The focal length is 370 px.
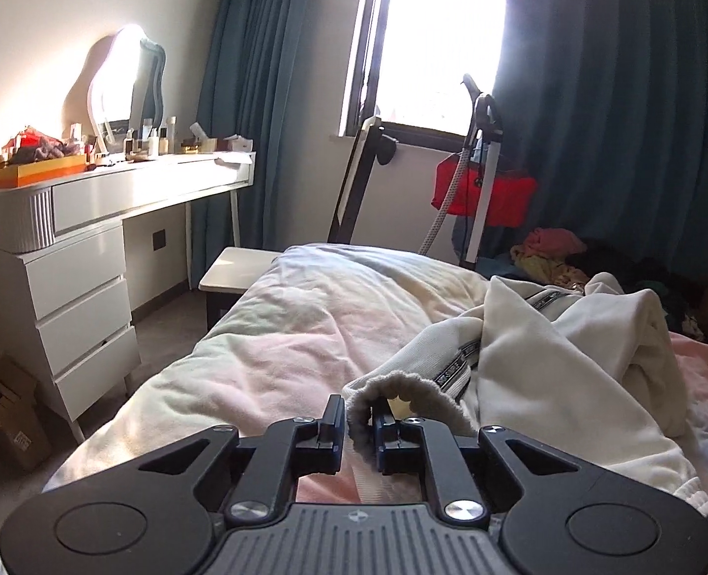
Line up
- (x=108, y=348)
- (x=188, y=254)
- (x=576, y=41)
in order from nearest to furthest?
(x=108, y=348)
(x=576, y=41)
(x=188, y=254)

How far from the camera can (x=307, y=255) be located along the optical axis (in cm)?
63.8

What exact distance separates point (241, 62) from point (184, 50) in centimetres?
31.1

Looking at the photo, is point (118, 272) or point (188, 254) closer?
point (118, 272)

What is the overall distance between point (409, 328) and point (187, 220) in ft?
5.768

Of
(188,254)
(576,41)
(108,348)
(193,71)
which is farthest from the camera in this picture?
(188,254)

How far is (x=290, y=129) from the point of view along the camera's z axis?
1762mm

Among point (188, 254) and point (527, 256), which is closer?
point (527, 256)

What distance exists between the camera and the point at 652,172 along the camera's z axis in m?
1.260

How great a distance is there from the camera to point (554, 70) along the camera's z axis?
1.250 m

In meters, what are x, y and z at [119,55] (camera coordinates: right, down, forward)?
(-0.927, -0.946, 1.015)

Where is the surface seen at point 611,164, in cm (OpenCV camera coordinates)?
(118.7, -59.9, 132.7)

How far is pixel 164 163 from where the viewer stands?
1.075 meters

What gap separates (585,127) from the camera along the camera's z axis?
51.51 inches

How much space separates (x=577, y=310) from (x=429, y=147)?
1434 millimetres

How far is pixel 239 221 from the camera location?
1866 millimetres

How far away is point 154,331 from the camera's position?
5.096 ft

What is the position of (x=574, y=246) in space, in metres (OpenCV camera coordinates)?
(0.895, -0.183, 1.300)

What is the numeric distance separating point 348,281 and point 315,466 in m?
0.449

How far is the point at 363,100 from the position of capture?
1.726 m

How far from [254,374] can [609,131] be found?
5.829ft

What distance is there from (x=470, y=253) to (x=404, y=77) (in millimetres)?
1062

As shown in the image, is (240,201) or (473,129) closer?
(473,129)
